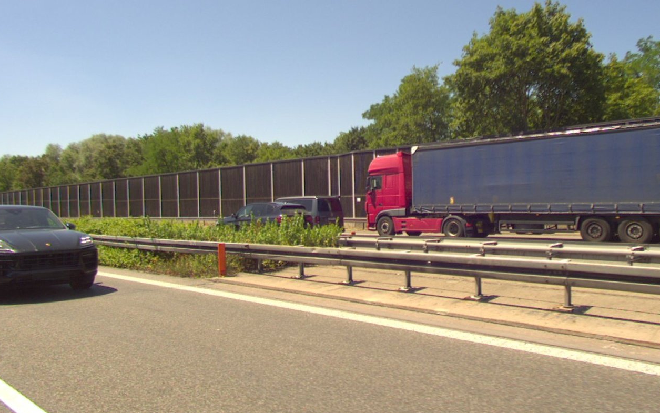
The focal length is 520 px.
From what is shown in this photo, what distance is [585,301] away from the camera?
7.15 meters

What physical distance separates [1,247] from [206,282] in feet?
14.6

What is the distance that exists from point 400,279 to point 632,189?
11.5 metres

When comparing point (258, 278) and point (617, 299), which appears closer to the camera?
point (617, 299)

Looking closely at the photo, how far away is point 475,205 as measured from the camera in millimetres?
21241

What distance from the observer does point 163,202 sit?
58.8 meters

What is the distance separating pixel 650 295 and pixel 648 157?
13357 mm

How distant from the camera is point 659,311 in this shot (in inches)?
251

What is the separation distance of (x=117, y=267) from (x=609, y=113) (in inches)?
1044

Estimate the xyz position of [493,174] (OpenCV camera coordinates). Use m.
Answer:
(6.56, -1.24, 20.63)

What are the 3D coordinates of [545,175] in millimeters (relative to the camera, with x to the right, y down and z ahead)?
(8077, -1103, 19192)

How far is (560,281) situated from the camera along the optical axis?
6.37 metres

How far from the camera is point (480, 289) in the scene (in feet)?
27.8

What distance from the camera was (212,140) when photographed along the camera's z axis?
76.4 m

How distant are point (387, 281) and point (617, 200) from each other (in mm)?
11586

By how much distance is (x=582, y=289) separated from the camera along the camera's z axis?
619cm

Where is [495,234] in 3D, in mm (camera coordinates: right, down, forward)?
(6717, 1091, 20891)

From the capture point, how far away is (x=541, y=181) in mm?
19252

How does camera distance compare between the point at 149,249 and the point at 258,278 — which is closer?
the point at 258,278

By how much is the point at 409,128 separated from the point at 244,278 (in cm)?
2639

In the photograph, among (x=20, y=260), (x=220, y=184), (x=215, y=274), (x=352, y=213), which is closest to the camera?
(x=215, y=274)

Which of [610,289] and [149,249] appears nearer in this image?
[610,289]

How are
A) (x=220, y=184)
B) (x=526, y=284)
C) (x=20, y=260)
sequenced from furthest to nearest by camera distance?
(x=220, y=184), (x=20, y=260), (x=526, y=284)
